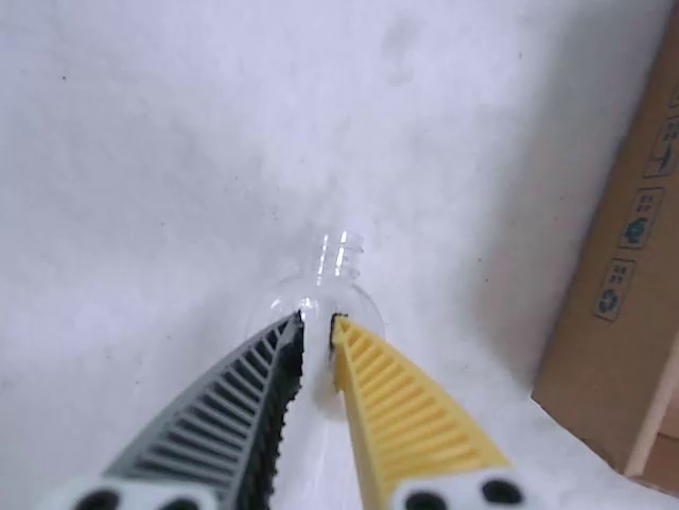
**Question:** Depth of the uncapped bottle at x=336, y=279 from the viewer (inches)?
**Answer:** 6.2 in.

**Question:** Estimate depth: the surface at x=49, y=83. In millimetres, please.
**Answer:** 146 mm.

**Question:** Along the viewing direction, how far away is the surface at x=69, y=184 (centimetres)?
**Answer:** 14.9 cm.

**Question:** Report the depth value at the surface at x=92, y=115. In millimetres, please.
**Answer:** 148 mm.

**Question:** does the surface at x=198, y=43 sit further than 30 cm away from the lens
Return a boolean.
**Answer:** False

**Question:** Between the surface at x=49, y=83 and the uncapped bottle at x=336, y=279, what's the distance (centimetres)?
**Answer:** 10.7 cm.

